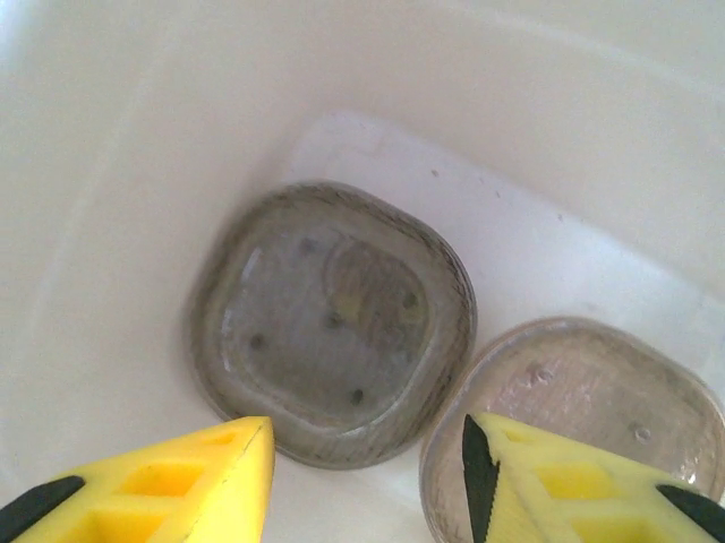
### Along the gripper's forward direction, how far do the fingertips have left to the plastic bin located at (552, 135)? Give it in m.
0.188 m

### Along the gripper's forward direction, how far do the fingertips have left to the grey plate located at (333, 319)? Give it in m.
0.156 m

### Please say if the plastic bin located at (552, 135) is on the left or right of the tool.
right

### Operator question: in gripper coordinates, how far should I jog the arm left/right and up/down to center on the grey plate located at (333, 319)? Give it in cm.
left: 1.7 cm and down: 6.8 cm

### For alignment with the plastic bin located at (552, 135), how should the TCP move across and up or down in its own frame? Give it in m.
right: 0.105 m and up: 0.034 m

